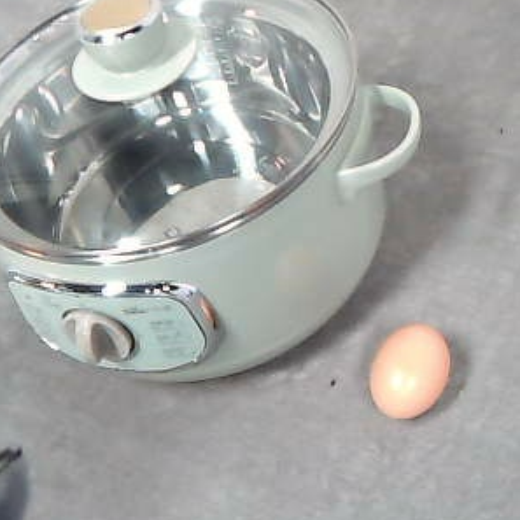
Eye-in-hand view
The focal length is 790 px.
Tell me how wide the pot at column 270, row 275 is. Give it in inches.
approx. 9.4in
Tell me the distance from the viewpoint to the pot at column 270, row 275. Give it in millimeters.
approx. 418mm
